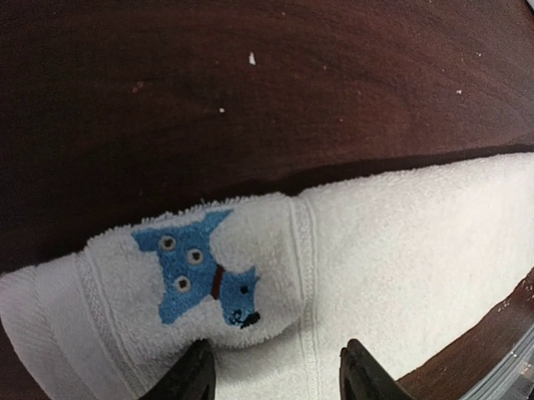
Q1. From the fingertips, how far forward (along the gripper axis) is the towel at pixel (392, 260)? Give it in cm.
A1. About 3.2 cm

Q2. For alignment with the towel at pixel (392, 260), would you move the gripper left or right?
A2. Right

